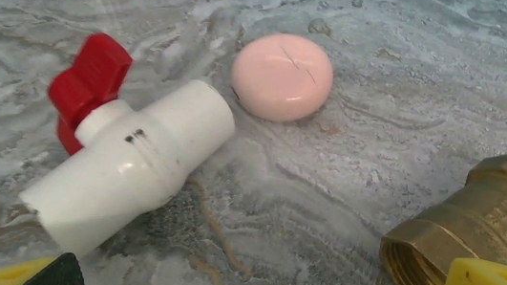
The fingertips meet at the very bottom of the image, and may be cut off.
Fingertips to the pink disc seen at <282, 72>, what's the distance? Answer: 10.6 centimetres
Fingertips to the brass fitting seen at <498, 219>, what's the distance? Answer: 7.8 centimetres
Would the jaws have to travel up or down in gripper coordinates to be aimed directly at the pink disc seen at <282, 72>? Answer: up
